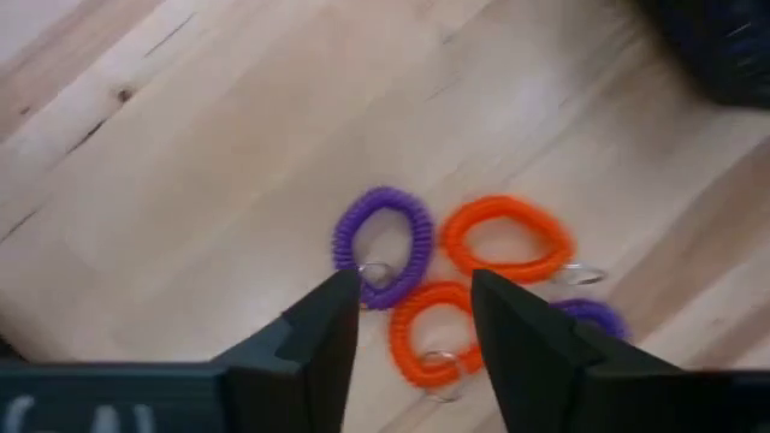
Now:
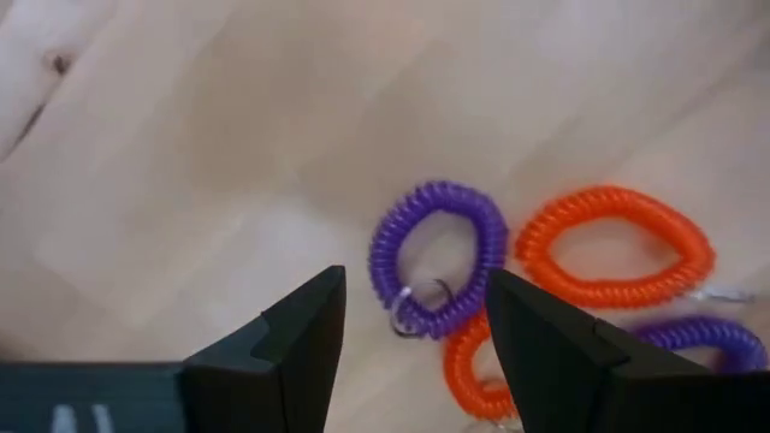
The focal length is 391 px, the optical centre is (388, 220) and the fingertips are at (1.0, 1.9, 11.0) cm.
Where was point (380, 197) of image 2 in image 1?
[341, 198]
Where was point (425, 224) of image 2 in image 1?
[373, 218]
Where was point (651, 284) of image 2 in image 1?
[535, 266]
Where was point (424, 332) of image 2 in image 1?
[372, 305]
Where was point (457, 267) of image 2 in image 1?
[397, 252]
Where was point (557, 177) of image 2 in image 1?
[466, 188]
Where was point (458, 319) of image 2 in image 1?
[398, 294]
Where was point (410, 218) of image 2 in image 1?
[363, 213]
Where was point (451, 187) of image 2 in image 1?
[393, 191]
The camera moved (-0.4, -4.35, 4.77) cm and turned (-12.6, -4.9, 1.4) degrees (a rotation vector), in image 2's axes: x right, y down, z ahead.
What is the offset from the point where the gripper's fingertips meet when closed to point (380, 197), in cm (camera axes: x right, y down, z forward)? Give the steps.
Same point in image 1: (341, 198)
Lens distortion: small
Corrected for the turn = (341, 198) rotated by (12.6, 4.9, -1.4) degrees = (372, 110)
Disparity in y = 110 - 197 = -87 px
Pixels from centre = 110 - 220 = -110 px
Depth = (focal length × move down - pixels from centre × move ahead) / disparity = (391 × (-4.35) - (-110) × 4.77) / (-87) = (-1700.85 - (-524.7)) / (-87) = -1176.15 / (-87) = 13.5 cm
Right of the camera = (x - centre x) × depth / focal length = (380 - 388) × 13.5 / 391 = -0.3 cm
Down from the camera = (y - centre y) × depth / focal length = (197 - 220) × 13.5 / 391 = -0.8 cm
Offset = (right, down, depth) - fingertips = (-0.3, -0.8, 13.5) - (1.0, 1.9, 11.0) = (-1.3, -2.7, 2.5) cm
Between the fingers? no
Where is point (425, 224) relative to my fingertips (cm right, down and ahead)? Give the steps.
Same point in image 1: (373, 218)
Lens distortion: small
Corrected for the turn = (373, 218) rotated by (12.6, 4.9, -1.4) degrees = (406, 130)
Disparity in y = 130 - 224 = -94 px
Pixels from centre = 130 - 220 = -90 px
Depth = (focal length × move down - pixels from centre × move ahead) / disparity = (391 × (-4.35) - (-90) × 4.77) / (-94) = (-1700.85 - (-429.3)) / (-94) = -1271.55 / (-94) = 13.5 cm
Right of the camera = (x - centre x) × depth / focal length = (425 - 388) × 13.5 / 391 = 1.3 cm
Down from the camera = (y - centre y) × depth / focal length = (224 - 220) × 13.5 / 391 = 0.1 cm
Offset = (right, down, depth) - fingertips = (1.3, 0.1, 13.5) - (1.0, 1.9, 11.0) = (0.3, -1.8, 2.5) cm
Between the fingers? no
